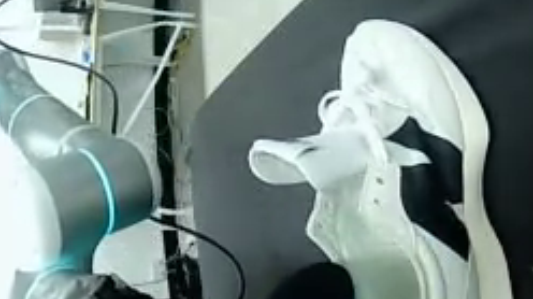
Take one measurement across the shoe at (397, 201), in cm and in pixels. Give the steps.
Real span ~ 13.7 cm
Endpoints: (316, 242), (482, 160)
Apparent span = sqrt((482 - 316)**2 + (242 - 160)**2) = 185 px
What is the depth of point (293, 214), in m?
0.565
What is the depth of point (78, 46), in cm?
322.3
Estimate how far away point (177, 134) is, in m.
3.366
